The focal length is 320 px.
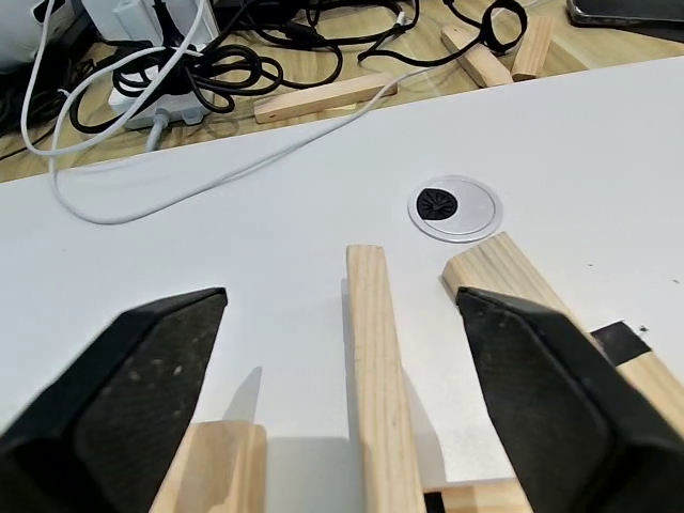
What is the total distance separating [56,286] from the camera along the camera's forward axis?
206 millimetres

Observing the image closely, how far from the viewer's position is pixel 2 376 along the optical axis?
176mm

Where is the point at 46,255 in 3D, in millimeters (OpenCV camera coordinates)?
(-202, -14, 220)

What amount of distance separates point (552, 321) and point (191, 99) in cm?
34.0

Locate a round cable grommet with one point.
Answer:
(456,207)

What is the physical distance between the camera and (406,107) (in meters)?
0.273

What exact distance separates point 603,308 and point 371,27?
39.8cm

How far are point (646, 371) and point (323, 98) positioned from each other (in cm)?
29.3

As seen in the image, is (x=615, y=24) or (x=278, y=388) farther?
(x=615, y=24)

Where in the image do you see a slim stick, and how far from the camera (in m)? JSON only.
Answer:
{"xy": [375, 374], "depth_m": 0.120}

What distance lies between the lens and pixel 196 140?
0.962 feet

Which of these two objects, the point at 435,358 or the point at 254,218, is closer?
the point at 435,358

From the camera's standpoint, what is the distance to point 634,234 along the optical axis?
184 millimetres

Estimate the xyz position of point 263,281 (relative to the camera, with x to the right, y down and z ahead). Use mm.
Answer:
(-47, 3, 193)

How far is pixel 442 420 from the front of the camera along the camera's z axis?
5.65 inches

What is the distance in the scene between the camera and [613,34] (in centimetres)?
32.3

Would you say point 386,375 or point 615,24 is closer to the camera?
point 386,375

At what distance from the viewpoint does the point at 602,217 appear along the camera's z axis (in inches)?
7.61

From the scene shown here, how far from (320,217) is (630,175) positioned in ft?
0.664
